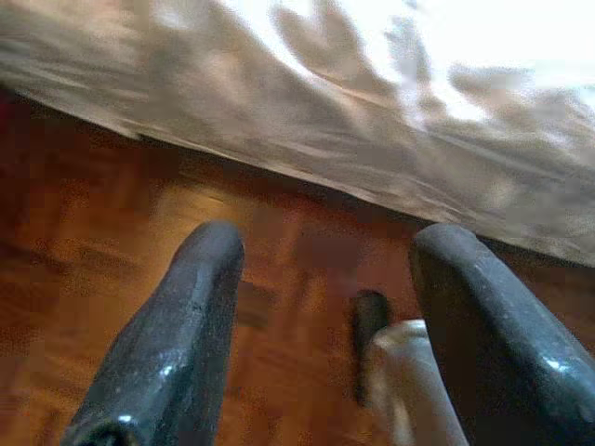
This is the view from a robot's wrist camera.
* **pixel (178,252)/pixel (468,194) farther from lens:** pixel (468,194)
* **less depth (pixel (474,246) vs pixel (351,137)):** pixel (474,246)
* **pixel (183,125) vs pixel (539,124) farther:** pixel (183,125)
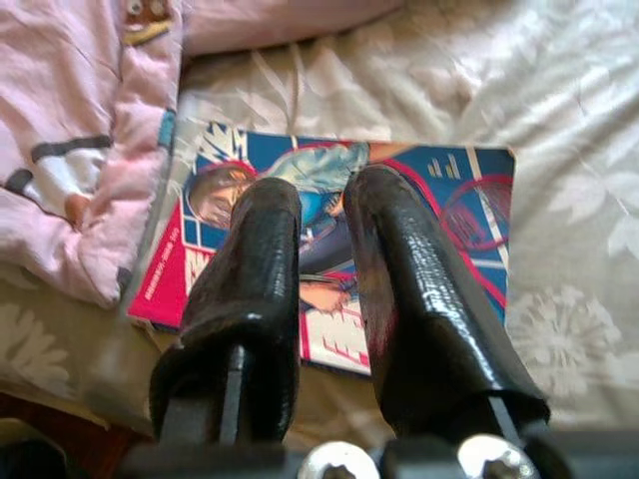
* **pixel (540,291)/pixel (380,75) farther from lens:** pixel (380,75)
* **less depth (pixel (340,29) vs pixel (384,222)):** pixel (384,222)
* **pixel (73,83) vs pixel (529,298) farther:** pixel (73,83)
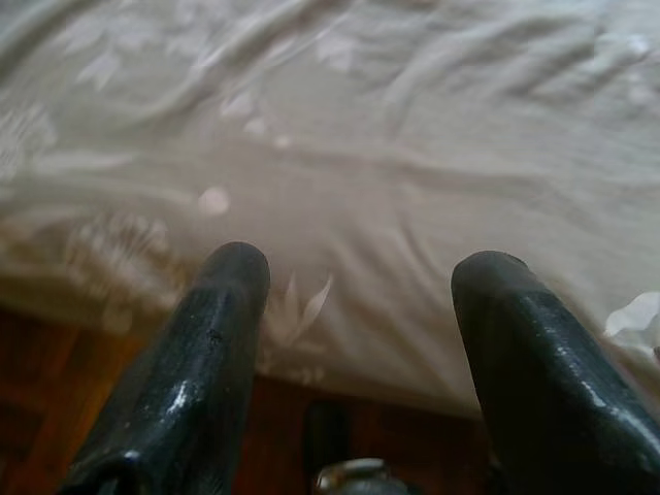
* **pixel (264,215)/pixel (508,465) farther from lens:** pixel (264,215)
